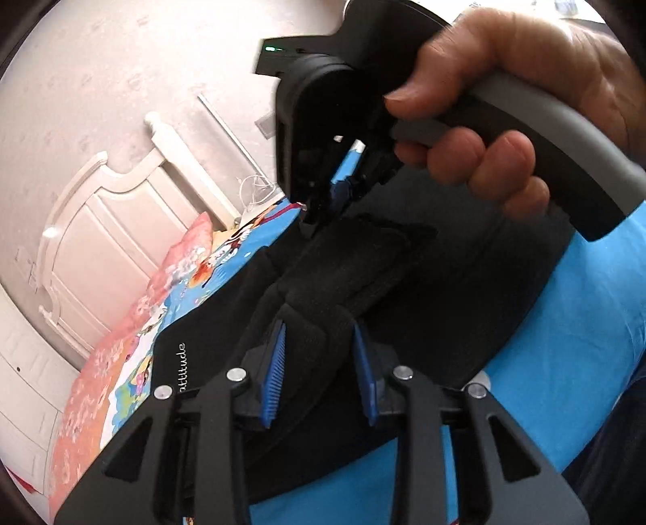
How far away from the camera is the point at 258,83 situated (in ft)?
2.451

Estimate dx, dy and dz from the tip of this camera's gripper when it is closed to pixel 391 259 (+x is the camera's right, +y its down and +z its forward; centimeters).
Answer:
(3.7, -3.8, 0.1)

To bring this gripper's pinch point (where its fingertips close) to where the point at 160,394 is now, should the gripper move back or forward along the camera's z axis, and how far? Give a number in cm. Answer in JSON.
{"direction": "back", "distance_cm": 7.2}

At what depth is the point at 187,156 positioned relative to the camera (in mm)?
789

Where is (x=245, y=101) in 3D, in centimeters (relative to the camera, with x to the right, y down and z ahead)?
(-29.9, -62.7, 77.2)

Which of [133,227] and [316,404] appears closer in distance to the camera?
[316,404]

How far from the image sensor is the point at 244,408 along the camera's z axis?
63 mm

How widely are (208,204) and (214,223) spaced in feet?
0.266

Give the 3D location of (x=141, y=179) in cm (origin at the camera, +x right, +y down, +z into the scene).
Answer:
(-72.4, -34.4, 75.7)

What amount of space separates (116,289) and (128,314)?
335 mm

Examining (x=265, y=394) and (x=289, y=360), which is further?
(x=289, y=360)

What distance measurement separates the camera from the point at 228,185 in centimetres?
91.3

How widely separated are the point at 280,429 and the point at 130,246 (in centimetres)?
113.6

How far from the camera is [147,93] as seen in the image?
635 millimetres

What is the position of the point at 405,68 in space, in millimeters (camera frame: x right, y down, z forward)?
(31, -74, 68)

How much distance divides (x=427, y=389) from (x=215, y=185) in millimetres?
1010

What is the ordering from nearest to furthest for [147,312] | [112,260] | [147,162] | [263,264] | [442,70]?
[442,70] < [263,264] < [147,312] < [147,162] < [112,260]

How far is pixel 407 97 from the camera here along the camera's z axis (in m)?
0.069

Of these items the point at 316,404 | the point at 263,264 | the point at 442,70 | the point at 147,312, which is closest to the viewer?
the point at 442,70

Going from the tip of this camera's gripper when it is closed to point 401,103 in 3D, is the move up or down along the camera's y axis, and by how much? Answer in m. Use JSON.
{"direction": "up", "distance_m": 0.092}

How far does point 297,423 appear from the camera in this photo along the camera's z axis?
11.1 centimetres

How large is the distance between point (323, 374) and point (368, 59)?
144mm

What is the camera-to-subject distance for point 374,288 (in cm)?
12.7

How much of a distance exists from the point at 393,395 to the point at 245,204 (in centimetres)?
99.3

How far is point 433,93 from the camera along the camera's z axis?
6.4 centimetres

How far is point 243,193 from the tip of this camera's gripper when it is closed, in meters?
0.921

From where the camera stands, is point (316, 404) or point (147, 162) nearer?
point (316, 404)
